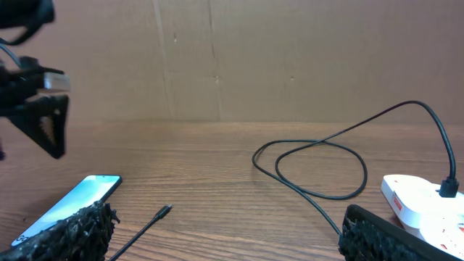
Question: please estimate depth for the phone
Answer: about 405 mm

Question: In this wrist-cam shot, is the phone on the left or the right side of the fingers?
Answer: left

